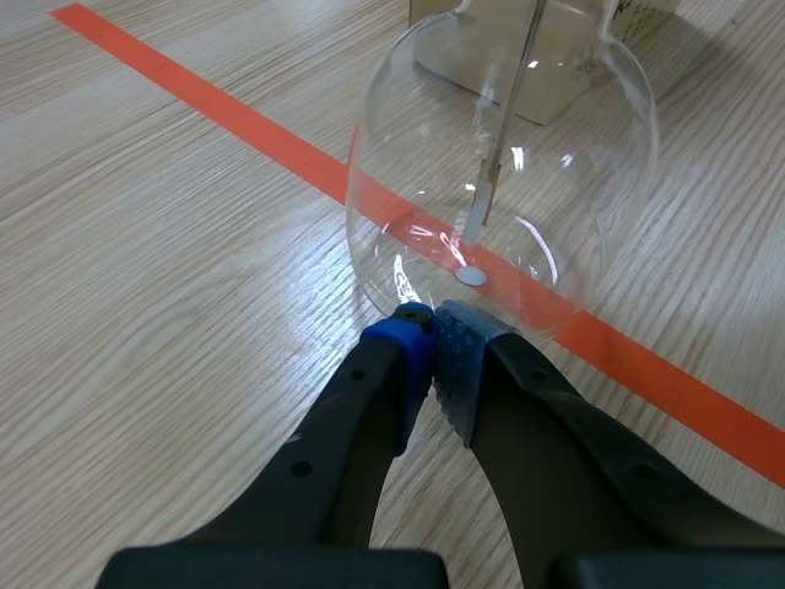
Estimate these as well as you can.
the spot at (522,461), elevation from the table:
7 centimetres
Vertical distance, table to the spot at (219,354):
0 centimetres
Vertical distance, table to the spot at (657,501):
9 centimetres
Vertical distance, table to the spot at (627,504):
9 centimetres
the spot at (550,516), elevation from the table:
7 centimetres
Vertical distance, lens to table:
16 centimetres
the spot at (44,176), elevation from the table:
0 centimetres
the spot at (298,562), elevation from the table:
10 centimetres
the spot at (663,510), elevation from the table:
9 centimetres
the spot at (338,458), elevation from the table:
9 centimetres
